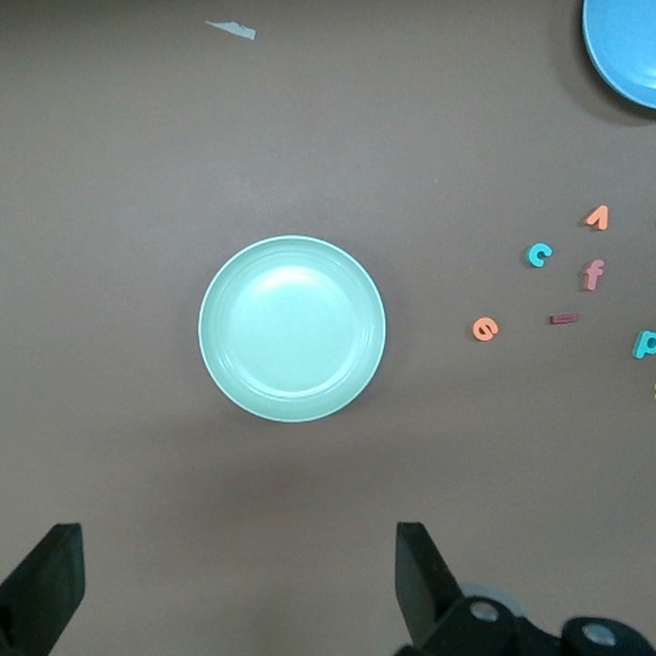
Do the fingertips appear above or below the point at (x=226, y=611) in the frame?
The fingertips appear above the point at (x=226, y=611) in the frame.

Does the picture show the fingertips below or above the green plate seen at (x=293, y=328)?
In the picture, the fingertips are below the green plate seen at (x=293, y=328).

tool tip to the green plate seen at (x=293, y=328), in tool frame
0.03 m to the right, 0.03 m up and 0.42 m forward in the hand's frame.

